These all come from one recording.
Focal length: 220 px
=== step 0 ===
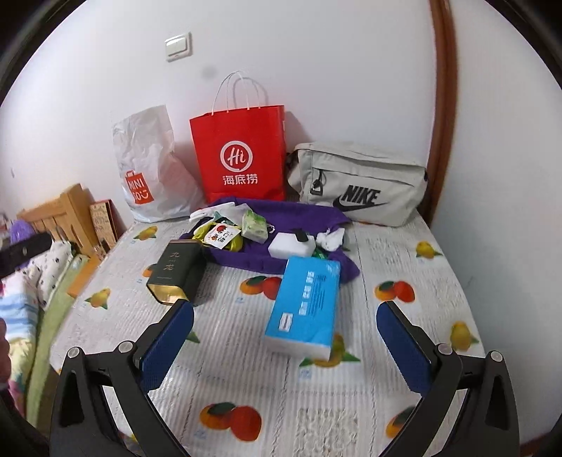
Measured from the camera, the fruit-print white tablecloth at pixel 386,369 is 248 mm away.
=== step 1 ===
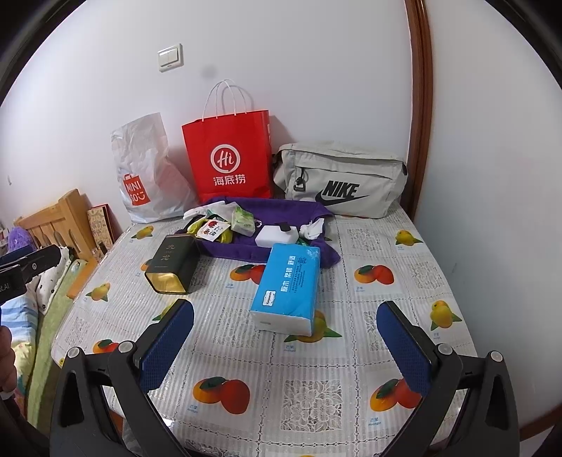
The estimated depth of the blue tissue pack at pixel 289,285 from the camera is 323 mm.
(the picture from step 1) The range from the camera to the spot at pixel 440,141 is 495 mm.
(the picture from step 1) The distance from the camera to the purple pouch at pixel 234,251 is 448 mm.
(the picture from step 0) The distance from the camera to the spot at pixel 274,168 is 533 mm.
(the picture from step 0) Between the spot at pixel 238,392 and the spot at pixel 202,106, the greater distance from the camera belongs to the spot at pixel 202,106.
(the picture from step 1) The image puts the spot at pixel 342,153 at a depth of 526 mm.
